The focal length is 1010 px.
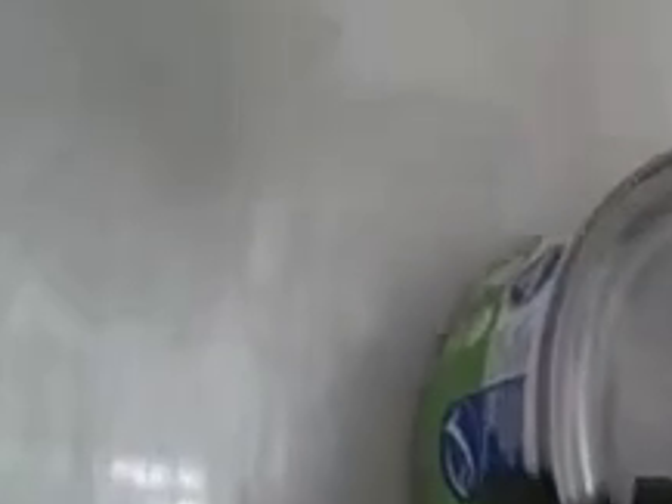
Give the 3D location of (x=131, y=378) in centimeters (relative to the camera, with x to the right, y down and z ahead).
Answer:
(-1.9, 1.2, 10.0)

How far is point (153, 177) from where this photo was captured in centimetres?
11.0

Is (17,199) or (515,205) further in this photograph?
(515,205)

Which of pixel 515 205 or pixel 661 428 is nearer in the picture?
pixel 661 428

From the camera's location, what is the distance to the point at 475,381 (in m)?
0.108

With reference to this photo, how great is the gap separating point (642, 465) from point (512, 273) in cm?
2.7

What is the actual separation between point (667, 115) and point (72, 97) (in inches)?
3.24

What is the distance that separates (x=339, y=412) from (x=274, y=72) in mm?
39

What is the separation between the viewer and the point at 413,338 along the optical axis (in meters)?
0.117

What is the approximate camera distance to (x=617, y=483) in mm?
98

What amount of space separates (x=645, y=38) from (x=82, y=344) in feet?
0.303

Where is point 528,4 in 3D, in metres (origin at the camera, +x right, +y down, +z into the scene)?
(0.026, -0.033, 0.138)

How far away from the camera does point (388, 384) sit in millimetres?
114

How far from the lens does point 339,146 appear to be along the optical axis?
0.120 m

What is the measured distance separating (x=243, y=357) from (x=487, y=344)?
2.6 cm

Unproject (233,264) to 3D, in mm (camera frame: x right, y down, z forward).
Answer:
(-10, 2, 110)

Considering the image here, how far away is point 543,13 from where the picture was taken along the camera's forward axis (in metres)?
0.139

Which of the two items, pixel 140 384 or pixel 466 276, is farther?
pixel 466 276

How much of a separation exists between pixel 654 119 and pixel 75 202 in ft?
0.268

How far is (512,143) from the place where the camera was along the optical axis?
5.13 inches

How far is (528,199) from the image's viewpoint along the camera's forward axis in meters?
0.129
